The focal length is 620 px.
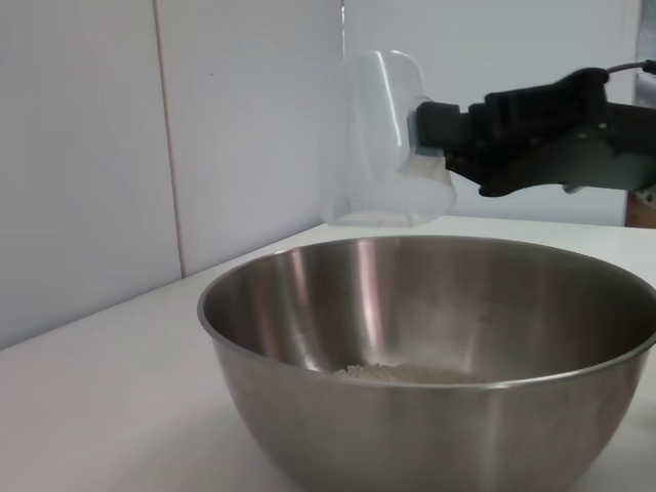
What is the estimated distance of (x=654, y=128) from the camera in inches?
13.66

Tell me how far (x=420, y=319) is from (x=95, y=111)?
0.348m

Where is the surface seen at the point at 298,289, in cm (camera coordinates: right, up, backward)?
(-1.4, -2.6, -40.1)

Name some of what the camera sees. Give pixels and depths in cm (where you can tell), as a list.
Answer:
- bowl (409, 411): 22.1 cm
- upturned cup (384, 142)
- little rice (409, 373): 41.0 cm

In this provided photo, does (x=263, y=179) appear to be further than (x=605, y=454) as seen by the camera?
Yes

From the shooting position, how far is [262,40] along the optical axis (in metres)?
0.765

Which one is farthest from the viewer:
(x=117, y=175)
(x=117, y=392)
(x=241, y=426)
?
(x=117, y=175)

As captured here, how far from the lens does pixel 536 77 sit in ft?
2.659

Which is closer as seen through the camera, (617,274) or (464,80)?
(617,274)

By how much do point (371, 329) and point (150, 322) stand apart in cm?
22.0

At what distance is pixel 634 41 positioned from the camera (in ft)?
2.433

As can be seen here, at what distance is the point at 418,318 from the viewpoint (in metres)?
0.418

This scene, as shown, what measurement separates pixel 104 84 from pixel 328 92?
414 millimetres

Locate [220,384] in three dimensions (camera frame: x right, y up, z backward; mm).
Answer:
(-67, -91, -419)

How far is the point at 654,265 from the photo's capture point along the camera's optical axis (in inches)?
24.86

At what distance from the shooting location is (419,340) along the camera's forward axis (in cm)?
41.7

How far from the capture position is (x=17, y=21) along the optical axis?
1.615 feet
